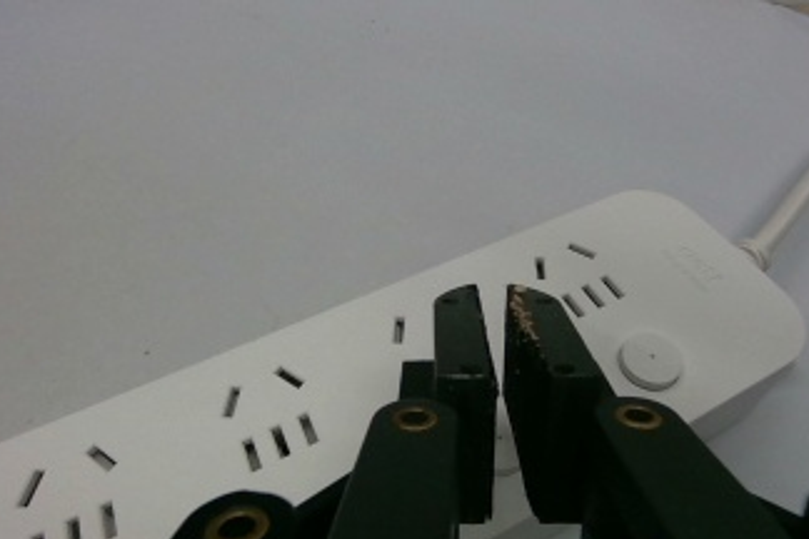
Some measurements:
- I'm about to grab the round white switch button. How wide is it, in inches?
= 0.5
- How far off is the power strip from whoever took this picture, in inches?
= 4.2
